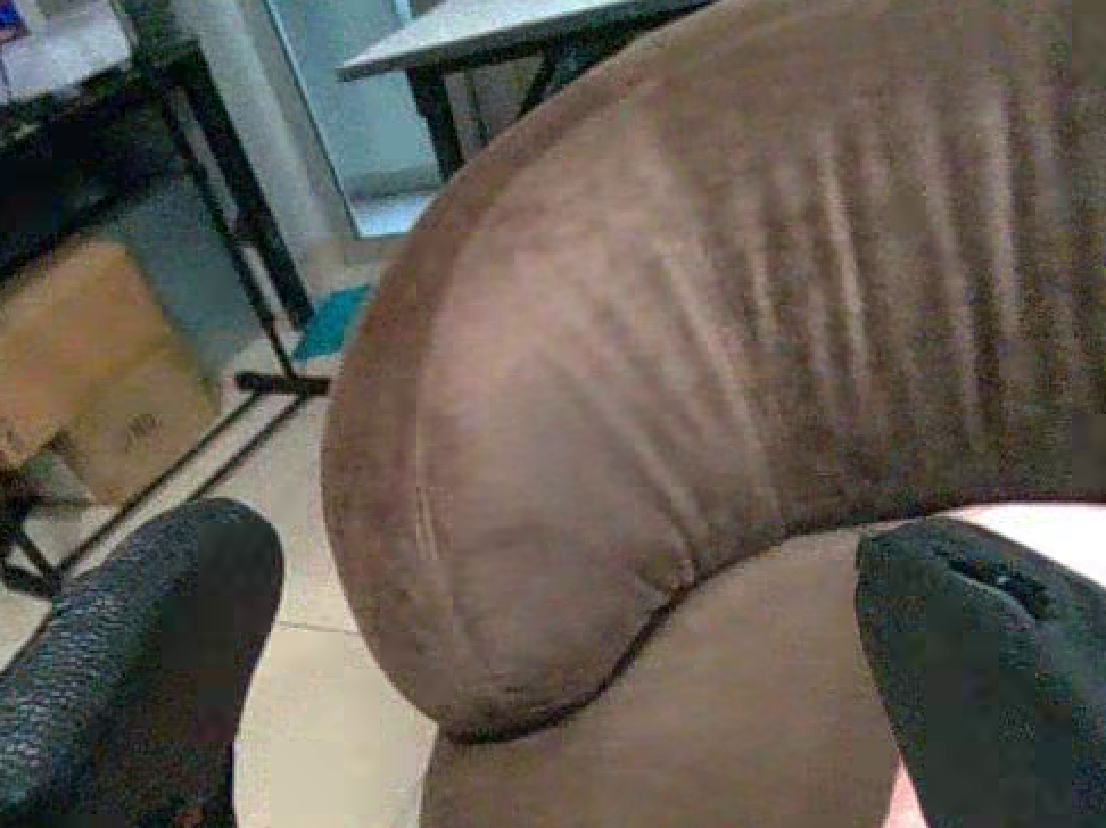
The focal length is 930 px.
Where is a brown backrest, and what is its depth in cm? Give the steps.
Pixel: (811, 271)
Opposite edges: (655, 35), (842, 524)
Apparent size = √((842 − 655)² + (524 − 35)²) = 524 px
Actual size ≈ 37.6 cm
Depth = focal length × actual size / apparent size = 930 × 37.6 / 524 = 66.7 cm
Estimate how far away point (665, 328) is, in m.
0.614
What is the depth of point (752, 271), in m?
0.615
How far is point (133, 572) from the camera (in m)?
0.076
